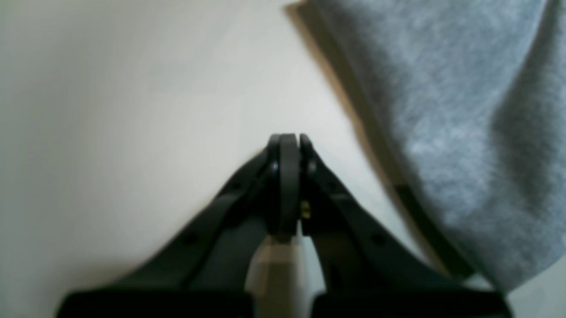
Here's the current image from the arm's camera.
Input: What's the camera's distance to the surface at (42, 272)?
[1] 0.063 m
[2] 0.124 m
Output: 2
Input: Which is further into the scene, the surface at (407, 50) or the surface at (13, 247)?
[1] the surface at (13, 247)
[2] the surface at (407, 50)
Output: 1
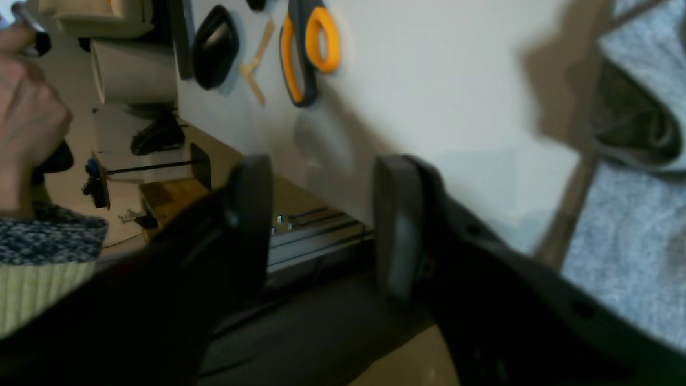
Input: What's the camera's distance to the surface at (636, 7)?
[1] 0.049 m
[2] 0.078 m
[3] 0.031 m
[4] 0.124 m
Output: 4
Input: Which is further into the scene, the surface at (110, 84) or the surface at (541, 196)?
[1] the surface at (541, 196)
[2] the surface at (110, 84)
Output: 2
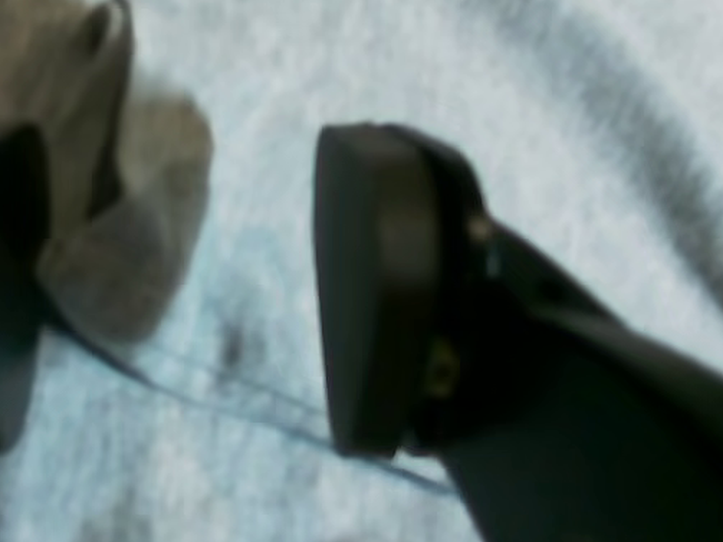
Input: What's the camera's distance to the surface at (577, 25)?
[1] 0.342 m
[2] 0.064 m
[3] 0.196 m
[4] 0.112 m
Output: 3
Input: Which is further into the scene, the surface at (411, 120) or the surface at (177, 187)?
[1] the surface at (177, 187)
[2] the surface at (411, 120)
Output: 2
